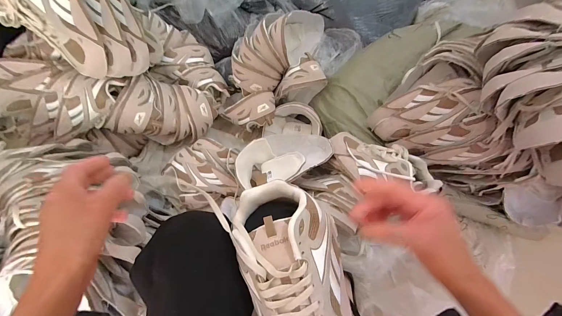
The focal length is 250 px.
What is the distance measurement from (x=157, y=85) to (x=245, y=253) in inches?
22.60

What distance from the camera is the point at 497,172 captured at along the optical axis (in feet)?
1.672

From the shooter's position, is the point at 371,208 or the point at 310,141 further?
the point at 310,141

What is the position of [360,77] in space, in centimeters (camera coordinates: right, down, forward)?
(24.3, -24.8, 75.6)

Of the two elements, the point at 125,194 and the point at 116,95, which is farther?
the point at 116,95

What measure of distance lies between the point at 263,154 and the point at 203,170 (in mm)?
163

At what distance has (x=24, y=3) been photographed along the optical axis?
0.414 m

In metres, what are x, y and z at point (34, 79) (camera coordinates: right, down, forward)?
(-0.570, -0.183, 0.571)

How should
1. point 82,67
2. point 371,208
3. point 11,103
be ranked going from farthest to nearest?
point 11,103
point 82,67
point 371,208

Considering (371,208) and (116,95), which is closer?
(371,208)

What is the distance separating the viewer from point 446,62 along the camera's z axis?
0.590 metres

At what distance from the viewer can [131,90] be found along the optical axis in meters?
0.617

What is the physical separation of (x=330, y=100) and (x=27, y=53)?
0.753 m

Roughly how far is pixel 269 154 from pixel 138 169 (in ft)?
1.294

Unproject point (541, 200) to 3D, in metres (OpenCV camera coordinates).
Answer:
(0.575, 0.093, 0.544)

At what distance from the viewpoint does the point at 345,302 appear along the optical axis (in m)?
0.301

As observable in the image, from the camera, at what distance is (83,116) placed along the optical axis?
23.52 inches

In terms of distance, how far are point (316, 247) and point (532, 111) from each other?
0.434 meters

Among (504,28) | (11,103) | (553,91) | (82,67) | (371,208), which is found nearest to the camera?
(371,208)

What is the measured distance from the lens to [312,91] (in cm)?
85.7

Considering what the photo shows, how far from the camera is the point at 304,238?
0.288m

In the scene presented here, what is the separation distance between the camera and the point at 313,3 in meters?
0.910

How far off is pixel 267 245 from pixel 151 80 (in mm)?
588
